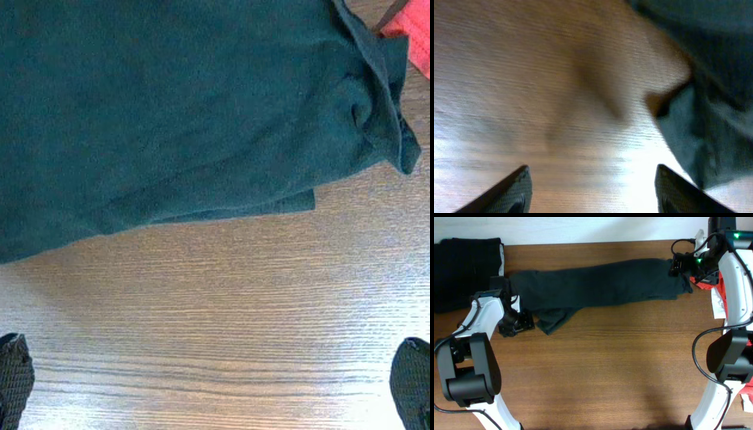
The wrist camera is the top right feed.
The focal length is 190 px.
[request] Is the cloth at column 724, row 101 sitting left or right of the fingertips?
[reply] right
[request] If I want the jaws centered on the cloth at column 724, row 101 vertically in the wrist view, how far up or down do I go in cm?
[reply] up 2.5
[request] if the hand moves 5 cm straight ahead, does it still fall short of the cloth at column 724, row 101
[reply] Nope.
